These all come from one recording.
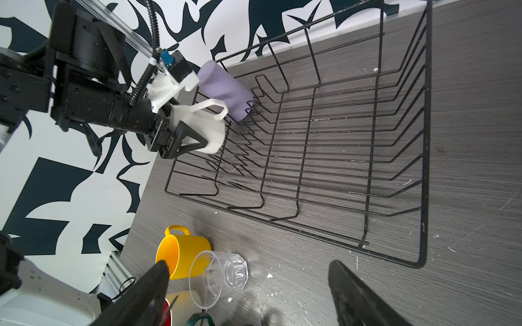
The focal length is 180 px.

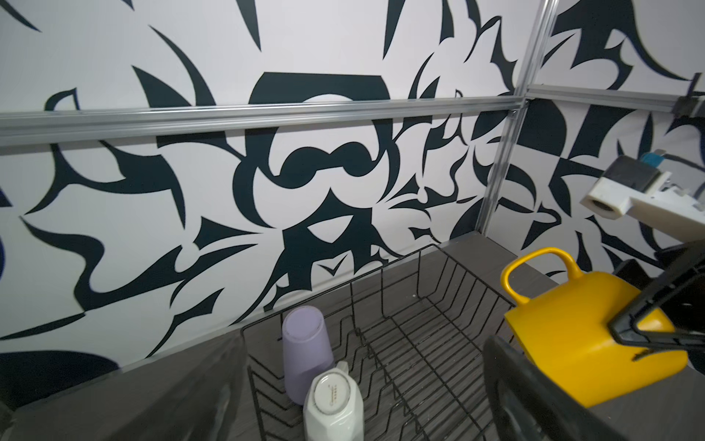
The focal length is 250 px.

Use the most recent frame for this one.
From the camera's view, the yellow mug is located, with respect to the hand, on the right.
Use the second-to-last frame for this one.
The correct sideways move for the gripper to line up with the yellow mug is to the left.
